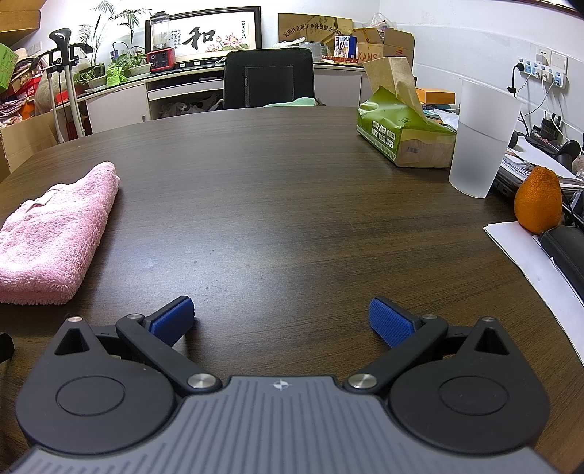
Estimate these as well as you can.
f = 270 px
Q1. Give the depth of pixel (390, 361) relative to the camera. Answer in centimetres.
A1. The camera is 6.5 centimetres from pixel (390, 361).

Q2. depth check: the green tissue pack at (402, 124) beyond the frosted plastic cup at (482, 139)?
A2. yes

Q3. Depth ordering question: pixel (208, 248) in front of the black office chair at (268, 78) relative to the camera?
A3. yes

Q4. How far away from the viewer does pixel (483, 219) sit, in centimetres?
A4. It's 23.9 centimetres away.

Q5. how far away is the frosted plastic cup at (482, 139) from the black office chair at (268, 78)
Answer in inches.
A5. The distance is about 47.6 inches.

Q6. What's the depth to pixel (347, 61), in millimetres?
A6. Roughly 1433 millimetres.

